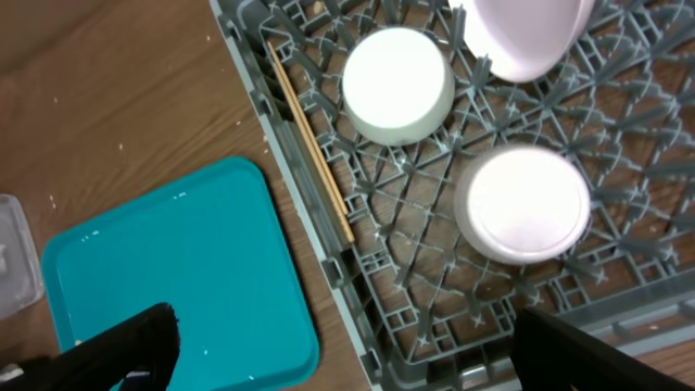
Right now, the white bowl at 396,74 is 28 cm from the gripper tips.
From the hand's current position, the wooden stick at 305,129 is to the left.
The gripper's remaining advance to be level with the wooden stick at 305,129 is 35 cm.
